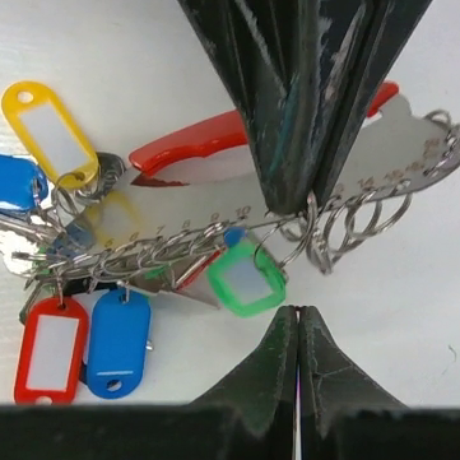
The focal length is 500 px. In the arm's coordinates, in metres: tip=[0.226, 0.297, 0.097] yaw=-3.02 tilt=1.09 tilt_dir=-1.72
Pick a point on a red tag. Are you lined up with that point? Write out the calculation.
Red tag: pixel (55, 337)
Where the gripper would land if it went straight down: (211, 319)
Error right in the picture ~ -0.064 m
Error up in the picture ~ -0.007 m
Picture right, in the arm's axes = (cos(yaw), sin(yaw)) = (cos(-3.02), sin(-3.02)) = (-0.993, -0.121)
Picture up, in the arm's axes = (-sin(yaw), cos(yaw)) = (0.121, -0.993)
Move = error right * picture right + error up * picture up = -0.064 * (-0.993, -0.121) + (-0.007) * (0.121, -0.993) = (0.063, 0.015) m
Target = tip + move = (0.226, 0.297) + (0.063, 0.015) = (0.289, 0.312) m
Length of the move = sqrt(0.063**2 + 0.015**2) = 0.065 m
Lined up (within 0.02 m)? 0.065 >= 0.02, so no
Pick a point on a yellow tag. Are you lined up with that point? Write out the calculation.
Yellow tag: pixel (52, 136)
Where the gripper would land if it went straight down: (211, 319)
Error right in the picture ~ -0.071 m
Error up in the picture ~ 0.074 m
Picture right, in the arm's axes = (cos(yaw), sin(yaw)) = (cos(-3.02), sin(-3.02)) = (-0.993, -0.121)
Picture up, in the arm's axes = (-sin(yaw), cos(yaw)) = (0.121, -0.993)
Move = error right * picture right + error up * picture up = -0.071 * (-0.993, -0.121) + 0.074 * (0.121, -0.993) = (0.079, -0.065) m
Target = tip + move = (0.226, 0.297) + (0.079, -0.065) = (0.305, 0.232) m
Length of the move = sqrt(0.079**2 + (-0.065)**2) = 0.102 m
Lined up (within 0.02 m)? 0.102 >= 0.02, so no
